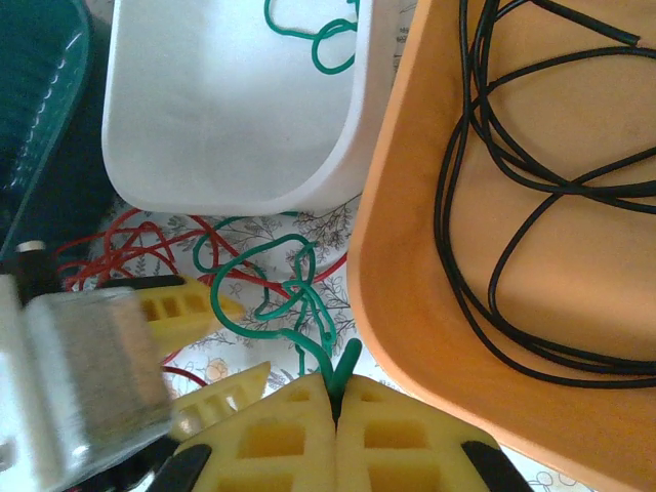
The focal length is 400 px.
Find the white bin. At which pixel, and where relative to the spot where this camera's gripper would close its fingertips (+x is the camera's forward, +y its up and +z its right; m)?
(206, 132), offset (0.181, 0.113, -0.087)

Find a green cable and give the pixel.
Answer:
(343, 363)

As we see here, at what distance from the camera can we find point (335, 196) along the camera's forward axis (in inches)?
7.80

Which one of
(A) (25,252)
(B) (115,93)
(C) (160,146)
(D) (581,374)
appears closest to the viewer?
(A) (25,252)

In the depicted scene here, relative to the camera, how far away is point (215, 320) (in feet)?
0.637

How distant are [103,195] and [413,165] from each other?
0.252m

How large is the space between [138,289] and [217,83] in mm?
166

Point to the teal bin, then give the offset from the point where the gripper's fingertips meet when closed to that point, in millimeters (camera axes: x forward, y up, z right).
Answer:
(42, 101), offset (270, 168, -266)

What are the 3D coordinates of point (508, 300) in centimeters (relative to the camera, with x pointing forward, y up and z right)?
(18.3, -2.5, 8.2)

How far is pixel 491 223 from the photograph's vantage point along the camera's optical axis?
0.189m

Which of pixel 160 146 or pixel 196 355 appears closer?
pixel 160 146

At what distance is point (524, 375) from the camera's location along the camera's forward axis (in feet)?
0.562

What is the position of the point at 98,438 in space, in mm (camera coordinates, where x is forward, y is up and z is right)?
(85, -41, -50)

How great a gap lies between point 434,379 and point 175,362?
20.2 centimetres

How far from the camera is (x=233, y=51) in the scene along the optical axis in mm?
270

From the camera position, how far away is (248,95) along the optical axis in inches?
10.32

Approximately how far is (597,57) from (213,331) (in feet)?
0.713

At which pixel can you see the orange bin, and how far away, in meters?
(411, 255), 0.191 meters

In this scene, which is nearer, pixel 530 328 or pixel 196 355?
pixel 530 328

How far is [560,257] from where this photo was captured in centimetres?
17.5

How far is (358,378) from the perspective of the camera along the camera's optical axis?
8.7 cm
